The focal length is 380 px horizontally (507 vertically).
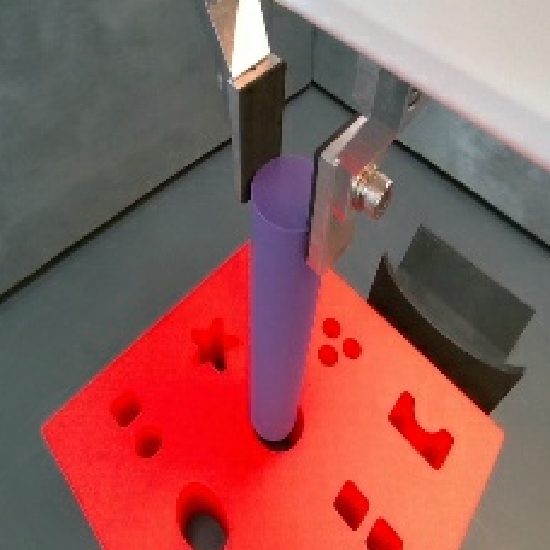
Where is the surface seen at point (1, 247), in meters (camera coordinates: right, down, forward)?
(-0.250, -0.019, 0.336)

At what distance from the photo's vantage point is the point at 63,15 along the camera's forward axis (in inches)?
14.56

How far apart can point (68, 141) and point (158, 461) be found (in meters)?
0.268

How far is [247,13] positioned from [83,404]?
0.215m

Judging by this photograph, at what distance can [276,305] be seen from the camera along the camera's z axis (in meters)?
0.167

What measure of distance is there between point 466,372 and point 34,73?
0.434 metres

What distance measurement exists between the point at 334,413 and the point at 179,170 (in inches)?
11.41

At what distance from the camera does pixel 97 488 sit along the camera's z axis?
22.4 cm

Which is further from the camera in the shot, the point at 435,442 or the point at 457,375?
the point at 457,375

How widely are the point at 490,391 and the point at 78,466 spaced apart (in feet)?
0.969

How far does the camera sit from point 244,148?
0.146 metres

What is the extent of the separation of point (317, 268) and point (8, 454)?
10.90 inches

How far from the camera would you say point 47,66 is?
0.361 metres

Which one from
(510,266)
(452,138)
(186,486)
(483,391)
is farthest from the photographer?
(452,138)

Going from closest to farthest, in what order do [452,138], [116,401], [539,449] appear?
[116,401] → [539,449] → [452,138]

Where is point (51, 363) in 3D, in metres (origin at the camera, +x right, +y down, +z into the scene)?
(-0.191, 0.057, 0.315)

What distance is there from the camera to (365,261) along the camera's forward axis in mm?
406

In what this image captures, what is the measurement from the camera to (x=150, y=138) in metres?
0.423

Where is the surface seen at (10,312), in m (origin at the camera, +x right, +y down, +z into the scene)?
(-0.242, 0.026, 0.336)

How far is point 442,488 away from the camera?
0.800 feet

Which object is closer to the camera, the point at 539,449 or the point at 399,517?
the point at 399,517

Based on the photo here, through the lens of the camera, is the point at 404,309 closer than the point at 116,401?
No

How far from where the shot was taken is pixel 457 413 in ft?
0.892
